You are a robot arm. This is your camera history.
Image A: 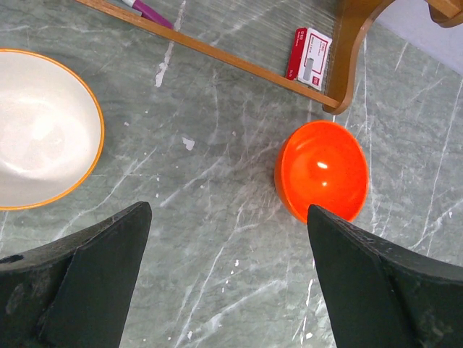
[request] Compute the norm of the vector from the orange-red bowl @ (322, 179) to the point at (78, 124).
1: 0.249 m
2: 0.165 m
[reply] 1
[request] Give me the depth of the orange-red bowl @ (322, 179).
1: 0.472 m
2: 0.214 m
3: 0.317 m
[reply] 3
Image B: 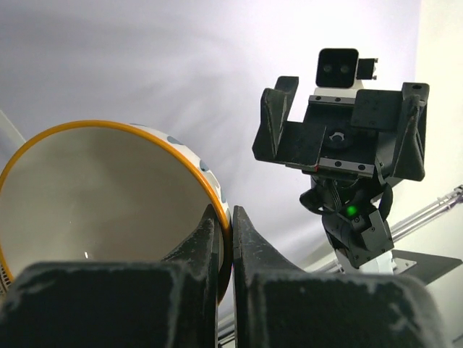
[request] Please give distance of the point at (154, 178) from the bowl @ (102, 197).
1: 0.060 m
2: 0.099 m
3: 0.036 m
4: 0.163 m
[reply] 3
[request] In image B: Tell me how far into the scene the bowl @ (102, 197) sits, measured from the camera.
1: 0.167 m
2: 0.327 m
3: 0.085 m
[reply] 1
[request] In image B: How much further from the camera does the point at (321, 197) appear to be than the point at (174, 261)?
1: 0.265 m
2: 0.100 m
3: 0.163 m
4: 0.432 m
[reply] 1
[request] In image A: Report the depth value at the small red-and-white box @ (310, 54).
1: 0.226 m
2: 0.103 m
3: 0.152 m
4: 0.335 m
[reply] 4
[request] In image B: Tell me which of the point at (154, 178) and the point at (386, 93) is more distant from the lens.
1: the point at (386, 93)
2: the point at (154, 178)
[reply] 1
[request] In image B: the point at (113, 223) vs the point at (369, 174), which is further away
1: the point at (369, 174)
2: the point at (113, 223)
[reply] 1
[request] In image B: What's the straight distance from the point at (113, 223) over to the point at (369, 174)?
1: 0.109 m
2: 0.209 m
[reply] 2
